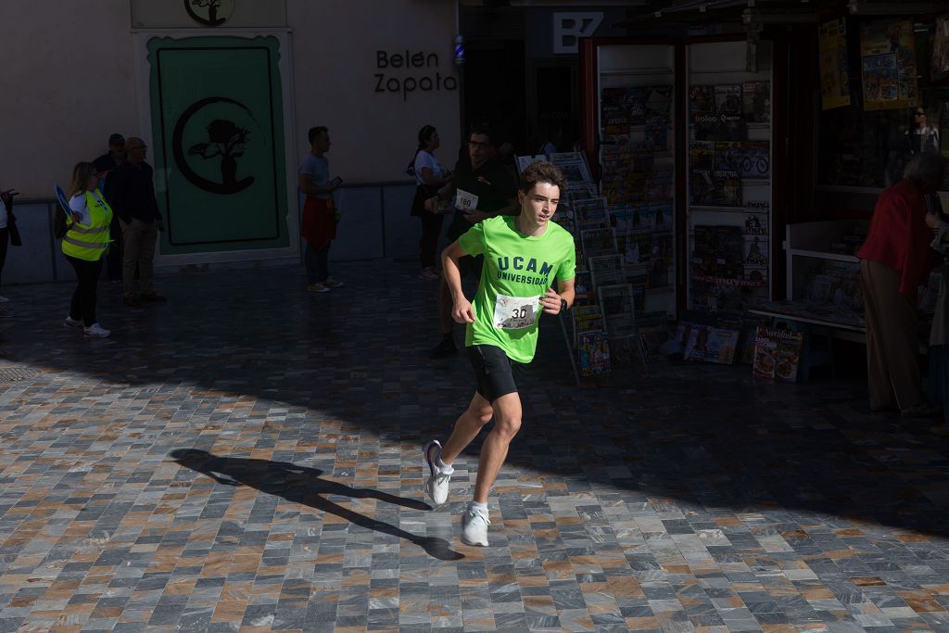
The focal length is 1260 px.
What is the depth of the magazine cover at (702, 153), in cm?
1031.2
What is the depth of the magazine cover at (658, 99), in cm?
1025.0
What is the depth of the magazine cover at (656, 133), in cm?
1028.9
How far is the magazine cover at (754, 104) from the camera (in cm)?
992.2
